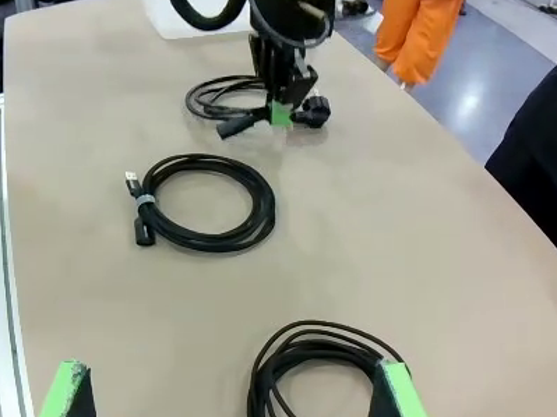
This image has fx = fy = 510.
(1) Measure the surface at (231,255) to the tied coil at pixel (260,212), straight line. Give it in centimetres. Digits only.
Solution: 5.9
(2) Measure the surface at (176,177) to the surface at (385,66), straight line. Give it in centimetres. Digits only.
Solution: 172.4
(3) Measure the surface at (525,35) to the surface at (260,234), straight line. Give it in centimetres. Digits only.
Solution: 385.5
(4) Measure the surface at (503,112) to the surface at (383,176), straight line. Give it in centimetres. Digits only.
Solution: 228.7
(5) What distance is the surface at (385,66) from the camera at? Give it in centimetres. Digits only.
Solution: 209.7
(6) Compute the depth of the surface at (383,176) in camera coordinates. Give it in centimetres. Digits only.
Solution: 62.1
